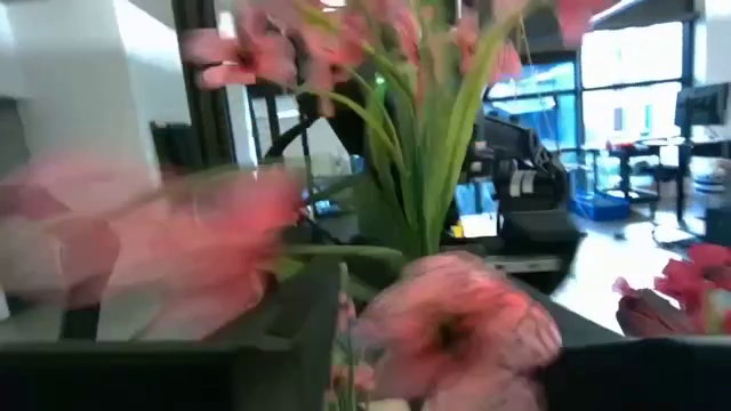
Prompt: What distance is pixel 77,145 from the camera at? Report lengths in cm. Just the number.
Response: 353

Prompt: Say the depth of pixel 636,54. Report lengths in cm. Just the number.
Response: 448

Prompt: how far is it pixel 34,24 to pixel 77,145
Report lengths in cm. Just the number.
Response: 114

Prompt: How do pixel 593,220 and pixel 71,45 compare, which is closer to the camera?
Response: pixel 71,45

Prompt: Pixel 34,24 is how far from the camera? Report lengths in cm. Just the number.
Response: 341

